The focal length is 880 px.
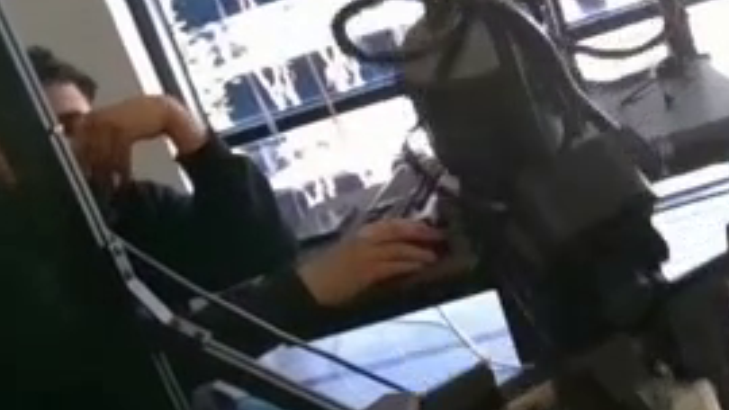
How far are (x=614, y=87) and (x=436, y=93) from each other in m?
1.124

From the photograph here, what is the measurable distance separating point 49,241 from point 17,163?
63mm

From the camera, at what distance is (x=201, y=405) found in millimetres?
768

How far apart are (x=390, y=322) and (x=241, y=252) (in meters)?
0.249

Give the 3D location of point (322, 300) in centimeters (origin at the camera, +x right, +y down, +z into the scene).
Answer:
(-4.9, 12.4, 114.2)

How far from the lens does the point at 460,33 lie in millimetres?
366

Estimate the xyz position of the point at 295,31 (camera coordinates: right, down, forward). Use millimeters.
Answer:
(-254, -685, 3616)

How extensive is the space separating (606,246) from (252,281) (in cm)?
89.9

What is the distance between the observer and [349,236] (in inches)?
46.74

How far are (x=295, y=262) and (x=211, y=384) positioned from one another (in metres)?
0.428

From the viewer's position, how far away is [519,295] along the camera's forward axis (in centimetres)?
36.2

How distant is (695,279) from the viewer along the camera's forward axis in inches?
13.23

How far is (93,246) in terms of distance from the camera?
2.326 feet

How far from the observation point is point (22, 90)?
0.679 meters

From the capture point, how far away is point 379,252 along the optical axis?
115.5 cm

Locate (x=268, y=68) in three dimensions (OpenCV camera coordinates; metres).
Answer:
(-0.365, -0.542, 3.669)

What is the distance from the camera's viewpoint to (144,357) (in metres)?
0.731
